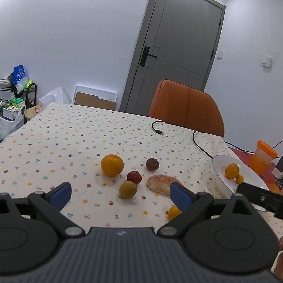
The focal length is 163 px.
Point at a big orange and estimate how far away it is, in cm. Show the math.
Pixel: (112, 165)
Opposite edges: (105, 156), (118, 174)
Apparent size = sqrt((118 - 105)^2 + (174 - 156)^2) = 22 px
Physical size ≈ 3.8 cm
Distance from the camera = focal length * physical size / apparent size = 163 * 3.8 / 22 = 28.2 cm
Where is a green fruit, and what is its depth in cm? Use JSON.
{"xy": [127, 189], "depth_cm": 23.5}
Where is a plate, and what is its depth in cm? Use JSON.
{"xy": [251, 174], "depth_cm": 34.8}
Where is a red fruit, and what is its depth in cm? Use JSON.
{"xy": [134, 177], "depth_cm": 26.1}
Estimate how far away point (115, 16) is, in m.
1.26
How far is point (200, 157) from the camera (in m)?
0.42
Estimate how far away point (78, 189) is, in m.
0.23
